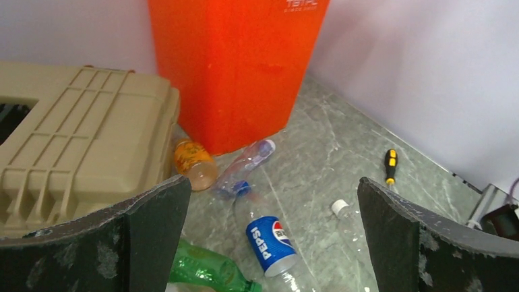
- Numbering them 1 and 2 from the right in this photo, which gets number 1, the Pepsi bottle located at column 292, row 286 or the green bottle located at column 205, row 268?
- The Pepsi bottle.
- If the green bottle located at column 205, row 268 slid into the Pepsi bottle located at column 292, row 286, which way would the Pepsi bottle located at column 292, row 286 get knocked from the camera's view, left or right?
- Right.
